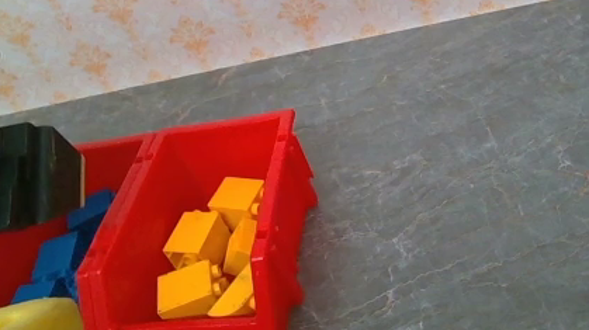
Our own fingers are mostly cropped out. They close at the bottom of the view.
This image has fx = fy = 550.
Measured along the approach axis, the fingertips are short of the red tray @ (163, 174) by 30.0 cm.
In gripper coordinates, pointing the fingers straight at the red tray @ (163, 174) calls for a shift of 15.4 cm to the left and 15.4 cm down.
